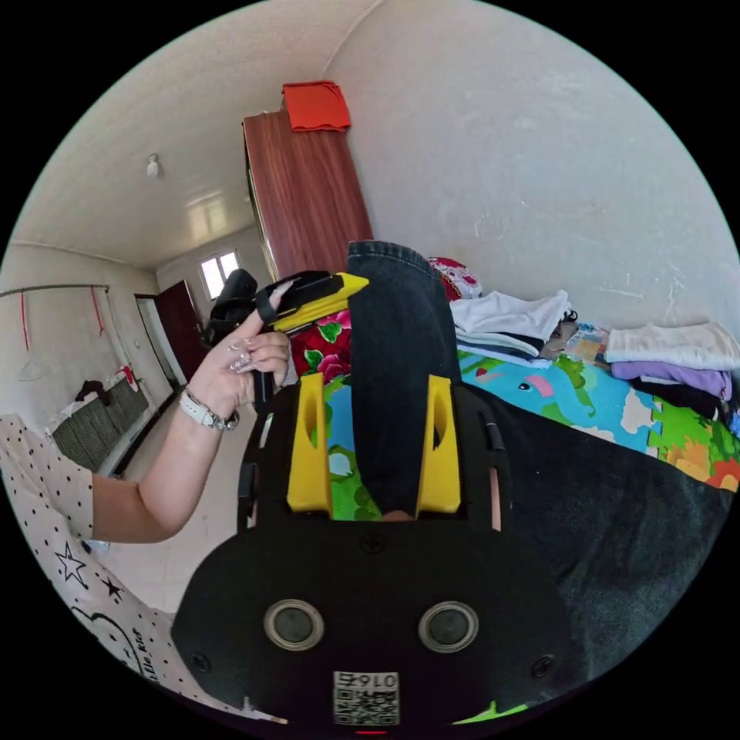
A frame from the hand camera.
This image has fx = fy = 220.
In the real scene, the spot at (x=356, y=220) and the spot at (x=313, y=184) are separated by 14.6 in, point to point.
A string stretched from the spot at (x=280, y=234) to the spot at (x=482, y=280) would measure 44.5 in.
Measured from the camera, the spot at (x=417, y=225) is 38.6 in away.
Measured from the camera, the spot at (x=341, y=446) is 14.8 in away.
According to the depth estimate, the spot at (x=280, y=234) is 41.8 in from the camera.
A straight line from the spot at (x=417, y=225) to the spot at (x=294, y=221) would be 28.3 in long.
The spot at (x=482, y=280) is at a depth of 32.3 in.
